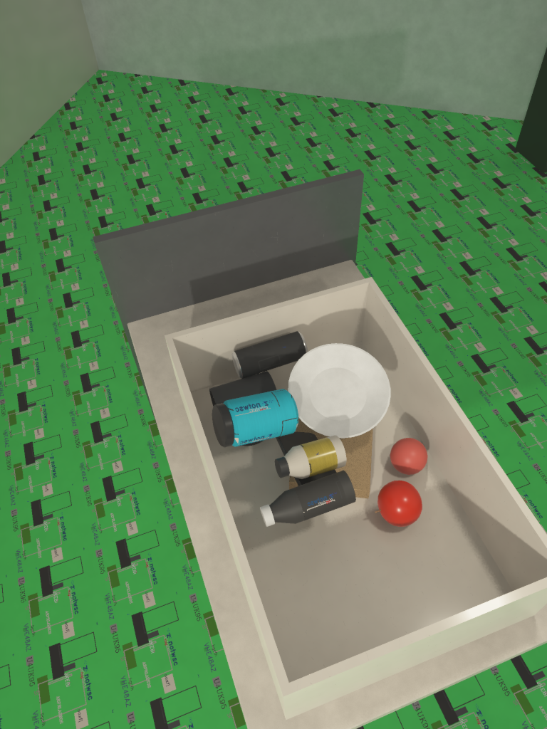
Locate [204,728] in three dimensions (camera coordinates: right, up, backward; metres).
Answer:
(-0.184, -0.966, -1.588)

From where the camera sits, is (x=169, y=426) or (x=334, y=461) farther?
(x=169, y=426)

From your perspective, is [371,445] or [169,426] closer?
[371,445]

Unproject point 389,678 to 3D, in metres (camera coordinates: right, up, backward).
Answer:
(0.165, -0.449, -0.856)

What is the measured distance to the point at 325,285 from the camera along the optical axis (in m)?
1.360

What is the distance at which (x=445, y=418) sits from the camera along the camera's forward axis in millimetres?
973

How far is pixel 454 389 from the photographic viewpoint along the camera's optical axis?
224.5 centimetres

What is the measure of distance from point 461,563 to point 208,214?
0.775m

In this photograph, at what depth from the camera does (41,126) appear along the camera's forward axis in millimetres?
3527

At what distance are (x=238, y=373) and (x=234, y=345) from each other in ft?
0.203

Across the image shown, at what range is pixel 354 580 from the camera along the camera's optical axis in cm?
94.1

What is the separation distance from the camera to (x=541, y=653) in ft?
5.491

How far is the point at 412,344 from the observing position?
40.20 inches

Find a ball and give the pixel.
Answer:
(409, 455)

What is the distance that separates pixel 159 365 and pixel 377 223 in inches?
75.35

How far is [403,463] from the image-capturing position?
101.3 centimetres

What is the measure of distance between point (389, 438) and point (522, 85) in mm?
2938
